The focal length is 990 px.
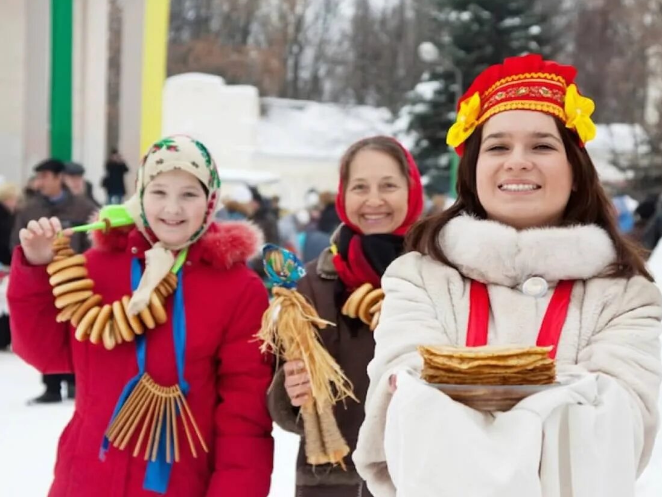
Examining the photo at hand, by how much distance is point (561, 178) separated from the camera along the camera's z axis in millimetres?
2061

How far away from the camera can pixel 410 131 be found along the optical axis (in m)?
31.4

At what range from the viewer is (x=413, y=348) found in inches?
76.1

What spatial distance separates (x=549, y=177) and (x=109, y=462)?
1540 mm

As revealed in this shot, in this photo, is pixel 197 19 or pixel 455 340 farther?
pixel 197 19

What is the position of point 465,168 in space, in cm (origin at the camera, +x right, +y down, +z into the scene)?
(30, -18, 223)

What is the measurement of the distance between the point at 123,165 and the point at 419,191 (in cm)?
1313

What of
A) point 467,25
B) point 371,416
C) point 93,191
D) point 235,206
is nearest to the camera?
point 371,416

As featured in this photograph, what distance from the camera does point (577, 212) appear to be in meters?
2.13

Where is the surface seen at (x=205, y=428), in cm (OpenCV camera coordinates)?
(-37, 53, 294)

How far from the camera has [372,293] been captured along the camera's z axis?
2.98m

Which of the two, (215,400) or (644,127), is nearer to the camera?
(215,400)

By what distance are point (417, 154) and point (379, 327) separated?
29227mm

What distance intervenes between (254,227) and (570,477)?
69.6 inches

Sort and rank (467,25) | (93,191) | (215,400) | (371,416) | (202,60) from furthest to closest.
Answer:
(202,60) > (467,25) > (93,191) > (215,400) > (371,416)

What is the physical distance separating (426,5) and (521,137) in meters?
44.5

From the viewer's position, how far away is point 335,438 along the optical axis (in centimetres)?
290

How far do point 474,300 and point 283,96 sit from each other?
45.0 metres

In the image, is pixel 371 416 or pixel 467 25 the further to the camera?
pixel 467 25

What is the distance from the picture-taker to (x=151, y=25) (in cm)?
1305

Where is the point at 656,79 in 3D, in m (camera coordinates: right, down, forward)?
(10.34, -5.37, 31.58)

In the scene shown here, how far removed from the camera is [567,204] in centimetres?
214

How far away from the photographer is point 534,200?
80.8 inches
